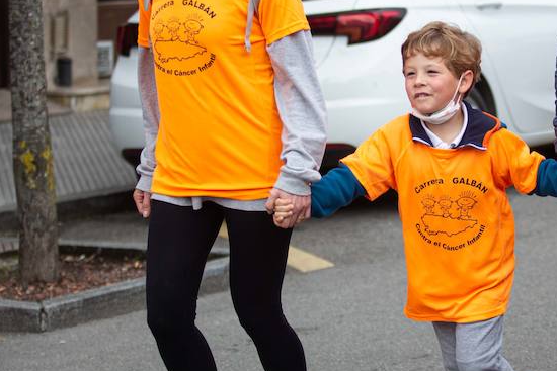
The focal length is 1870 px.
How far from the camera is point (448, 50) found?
17.0 feet

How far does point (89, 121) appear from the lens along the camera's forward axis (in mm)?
13960

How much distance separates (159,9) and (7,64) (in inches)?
381

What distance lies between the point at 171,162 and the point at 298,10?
552mm

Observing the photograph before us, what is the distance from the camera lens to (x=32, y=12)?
8441 mm

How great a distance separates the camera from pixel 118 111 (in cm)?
1051

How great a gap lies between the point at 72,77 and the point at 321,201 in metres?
9.97

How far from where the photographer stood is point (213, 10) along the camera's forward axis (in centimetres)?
516

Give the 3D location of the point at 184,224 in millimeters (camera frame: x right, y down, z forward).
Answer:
(-260, 110, 5249)

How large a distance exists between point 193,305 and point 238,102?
590 mm

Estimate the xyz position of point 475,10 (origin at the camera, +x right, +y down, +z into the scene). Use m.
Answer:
(1.12, -1.00, 10.54)

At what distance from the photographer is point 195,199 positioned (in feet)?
17.1

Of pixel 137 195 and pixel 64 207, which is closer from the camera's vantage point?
pixel 137 195

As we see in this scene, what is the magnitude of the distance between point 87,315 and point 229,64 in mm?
3170

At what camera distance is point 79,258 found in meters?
9.11

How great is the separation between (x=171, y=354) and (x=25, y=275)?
3297 mm

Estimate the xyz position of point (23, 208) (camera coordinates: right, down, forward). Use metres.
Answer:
(-1.13, 0.10, 8.43)

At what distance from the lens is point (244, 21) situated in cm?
517

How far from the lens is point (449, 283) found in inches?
205

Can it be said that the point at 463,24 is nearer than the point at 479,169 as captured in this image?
No

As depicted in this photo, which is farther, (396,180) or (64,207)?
(64,207)
